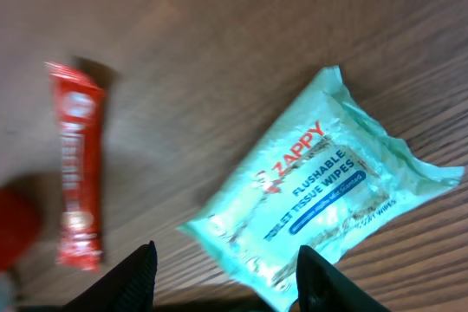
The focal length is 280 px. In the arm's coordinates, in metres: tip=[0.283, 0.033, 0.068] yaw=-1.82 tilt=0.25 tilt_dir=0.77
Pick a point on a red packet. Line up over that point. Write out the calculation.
Red packet: pixel (77, 94)
Going straight down, the gripper lands at: (250, 190)
Gap right in the image ≈ -0.110 m
Gap up in the image ≈ 0.045 m
Image right, in the arm's axes = (cos(yaw), sin(yaw)) = (cos(-1.82), sin(-1.82)) = (-0.247, -0.969)
Image up, in the arm's axes = (-sin(yaw), cos(yaw)) = (0.969, -0.247)
Move = gap right × image right + gap up × image up = -0.110 × (-0.247, -0.969) + 0.045 × (0.969, -0.247) = (0.071, 0.095) m
New position = tip + move = (0.283, 0.033) + (0.071, 0.095) = (0.354, 0.128) m
Length of the move = √(0.071² + 0.095²) = 0.119 m
Already lined up (within 0.02 m)? 0.119 ≥ 0.02, so no
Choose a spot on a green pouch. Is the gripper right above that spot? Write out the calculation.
Green pouch: pixel (329, 178)
Going straight down, the gripper lands at: (250, 190)
Gap right in the image ≈ 0.039 m
Gap up in the image ≈ 0.012 m
Image right, in the arm's axes = (cos(yaw), sin(yaw)) = (cos(-1.82), sin(-1.82)) = (-0.247, -0.969)
Image up, in the arm's axes = (-sin(yaw), cos(yaw)) = (0.969, -0.247)
Move = gap right × image right + gap up × image up = 0.039 × (-0.247, -0.969) + 0.012 × (0.969, -0.247) = (0.002, -0.041) m
New position = tip + move = (0.283, 0.033) + (0.002, -0.041) = (0.285, -0.008) m
Length of the move = √(0.002² + (-0.041)²) = 0.041 m
Lined up (within 0.02 m)? 0.041 ≥ 0.02, so no
